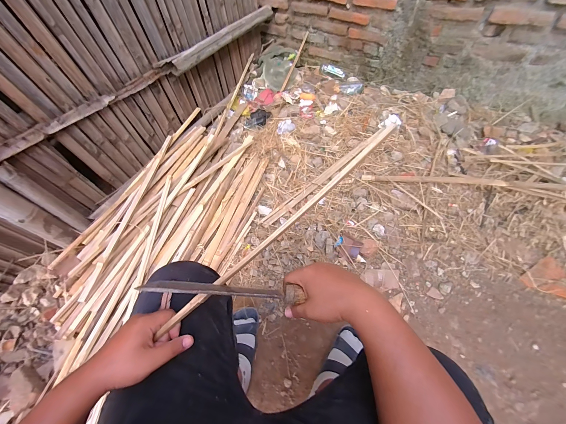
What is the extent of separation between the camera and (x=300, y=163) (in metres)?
1.075

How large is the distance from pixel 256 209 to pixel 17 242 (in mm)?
787

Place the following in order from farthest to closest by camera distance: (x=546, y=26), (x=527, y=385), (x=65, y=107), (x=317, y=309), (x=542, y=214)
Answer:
(x=546, y=26)
(x=542, y=214)
(x=65, y=107)
(x=527, y=385)
(x=317, y=309)

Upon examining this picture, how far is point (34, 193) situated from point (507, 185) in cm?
163.1

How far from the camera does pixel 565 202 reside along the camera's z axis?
878mm

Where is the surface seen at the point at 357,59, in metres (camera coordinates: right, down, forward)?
(0.417, -0.853, 1.342)

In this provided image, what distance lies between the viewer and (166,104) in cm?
104.2

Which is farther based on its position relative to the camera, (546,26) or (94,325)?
(546,26)

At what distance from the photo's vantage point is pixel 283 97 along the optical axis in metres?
1.318

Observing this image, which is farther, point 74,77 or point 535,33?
point 535,33

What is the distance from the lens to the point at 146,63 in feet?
2.983

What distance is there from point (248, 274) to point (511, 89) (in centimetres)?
150.9

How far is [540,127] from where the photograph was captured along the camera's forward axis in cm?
118.3

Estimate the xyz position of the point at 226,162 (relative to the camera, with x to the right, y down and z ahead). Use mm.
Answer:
(-247, -214, 1043)

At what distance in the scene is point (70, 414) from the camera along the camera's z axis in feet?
0.952

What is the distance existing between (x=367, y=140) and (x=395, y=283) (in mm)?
625

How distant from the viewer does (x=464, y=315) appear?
0.759 meters

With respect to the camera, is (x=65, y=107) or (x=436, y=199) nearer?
(x=65, y=107)

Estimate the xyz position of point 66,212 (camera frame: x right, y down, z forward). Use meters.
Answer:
(-0.739, 0.001, 0.819)

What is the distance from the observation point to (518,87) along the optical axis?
45.23 inches

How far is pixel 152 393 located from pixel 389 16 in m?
1.590

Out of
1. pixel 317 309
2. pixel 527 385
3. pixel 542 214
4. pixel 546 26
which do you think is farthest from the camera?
pixel 546 26

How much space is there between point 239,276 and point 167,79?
2.835 feet
